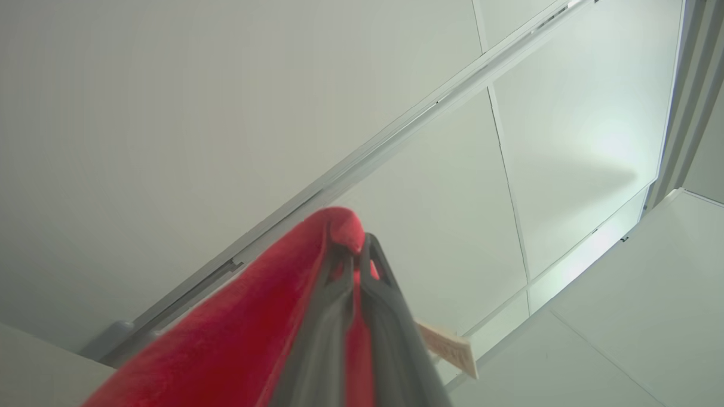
Q1. depth from camera for the surface at (530, 384)
A1. 967 millimetres

Q2. Between the surface at (189, 221) and the surface at (507, 59), which is further from where the shot was taken?
A2. The surface at (507, 59)

Q3. From where this photo was taken, how far away is the surface at (518, 133)?
A3. 799 millimetres

Q4. How far is the surface at (61, 205) from where the picture was taken?
A4. 463 millimetres

Q5. How far is the surface at (562, 182) from the surface at (530, 384)?
A5. 705 millimetres

